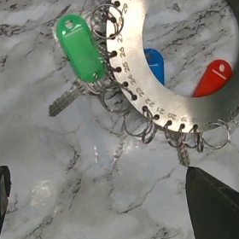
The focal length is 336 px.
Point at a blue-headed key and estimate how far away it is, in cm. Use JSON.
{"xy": [155, 65], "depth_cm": 24.6}
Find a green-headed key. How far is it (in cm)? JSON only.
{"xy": [80, 49], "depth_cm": 23.2}
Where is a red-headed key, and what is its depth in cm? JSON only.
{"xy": [213, 79], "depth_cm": 26.5}
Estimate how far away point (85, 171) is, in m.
0.249
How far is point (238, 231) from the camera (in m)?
0.090
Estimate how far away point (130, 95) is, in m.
0.239
